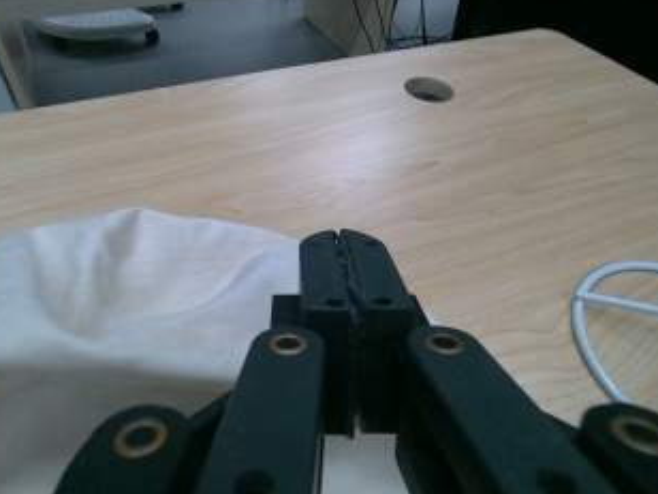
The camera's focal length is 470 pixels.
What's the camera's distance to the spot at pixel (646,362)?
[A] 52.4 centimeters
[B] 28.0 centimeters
[B] 28.0 centimeters
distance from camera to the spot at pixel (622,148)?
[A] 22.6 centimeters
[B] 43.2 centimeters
[B] 43.2 centimeters
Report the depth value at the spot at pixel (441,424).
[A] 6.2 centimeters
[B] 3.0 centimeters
[A] 6.2 centimeters
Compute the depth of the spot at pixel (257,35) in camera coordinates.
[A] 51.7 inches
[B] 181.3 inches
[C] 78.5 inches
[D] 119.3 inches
[C] 78.5 inches
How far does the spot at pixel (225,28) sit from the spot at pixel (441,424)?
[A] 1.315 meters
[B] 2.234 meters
[B] 2.234 meters
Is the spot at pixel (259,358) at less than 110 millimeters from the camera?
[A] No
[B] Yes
[B] Yes
